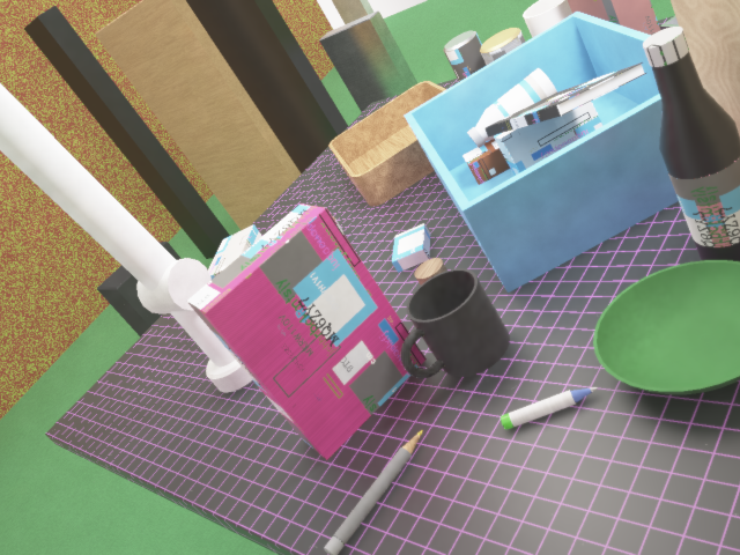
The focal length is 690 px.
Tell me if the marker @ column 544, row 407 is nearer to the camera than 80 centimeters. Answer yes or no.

Yes.

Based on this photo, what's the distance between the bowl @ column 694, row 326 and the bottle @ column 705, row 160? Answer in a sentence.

The direct distance between the bowl @ column 694, row 326 and the bottle @ column 705, row 160 works out to 14.5 centimeters.

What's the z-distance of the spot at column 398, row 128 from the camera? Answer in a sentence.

The spot at column 398, row 128 is at a depth of 141.9 centimeters.

